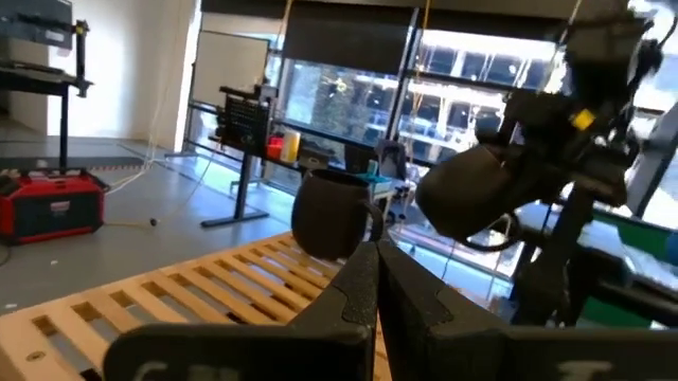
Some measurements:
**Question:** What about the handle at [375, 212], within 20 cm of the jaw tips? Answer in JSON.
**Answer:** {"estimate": false}

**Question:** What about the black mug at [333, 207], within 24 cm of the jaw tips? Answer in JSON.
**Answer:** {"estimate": false}

